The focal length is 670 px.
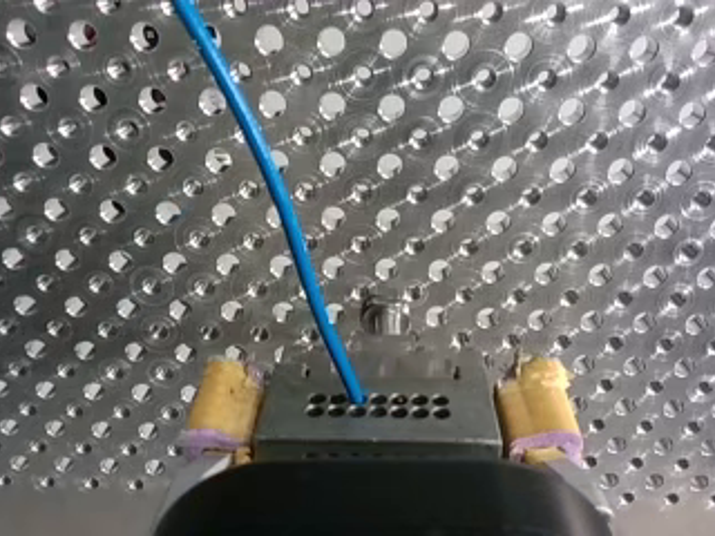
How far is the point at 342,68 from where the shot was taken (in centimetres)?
22.0

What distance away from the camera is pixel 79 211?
0.808 ft

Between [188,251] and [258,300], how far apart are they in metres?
0.031

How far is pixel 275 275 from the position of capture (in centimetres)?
25.4

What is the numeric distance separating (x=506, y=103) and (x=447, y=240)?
52 mm

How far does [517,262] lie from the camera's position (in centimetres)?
24.8

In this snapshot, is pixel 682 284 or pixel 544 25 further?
pixel 682 284

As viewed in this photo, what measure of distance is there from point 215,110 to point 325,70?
4.0 cm

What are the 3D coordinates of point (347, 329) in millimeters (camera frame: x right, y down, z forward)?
(-4, 24, 264)

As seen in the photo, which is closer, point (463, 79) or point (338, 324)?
point (463, 79)

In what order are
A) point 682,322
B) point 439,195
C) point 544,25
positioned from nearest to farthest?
point 544,25, point 439,195, point 682,322

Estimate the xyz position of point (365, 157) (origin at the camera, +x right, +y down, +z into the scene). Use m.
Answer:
(0.003, -0.038, 0.232)

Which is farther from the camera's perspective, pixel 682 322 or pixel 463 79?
pixel 682 322

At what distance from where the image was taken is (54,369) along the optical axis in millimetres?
277

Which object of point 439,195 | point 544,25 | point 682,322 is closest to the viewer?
point 544,25

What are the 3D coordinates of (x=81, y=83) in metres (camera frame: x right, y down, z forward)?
(-0.091, -0.060, 0.227)

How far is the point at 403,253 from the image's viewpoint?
0.814 feet

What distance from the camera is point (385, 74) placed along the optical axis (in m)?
0.220

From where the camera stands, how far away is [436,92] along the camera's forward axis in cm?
22.2

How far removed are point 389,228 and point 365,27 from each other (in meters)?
0.069

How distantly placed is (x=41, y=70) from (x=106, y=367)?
0.116 m

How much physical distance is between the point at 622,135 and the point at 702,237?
0.052 metres

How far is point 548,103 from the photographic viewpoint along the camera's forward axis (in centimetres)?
22.2
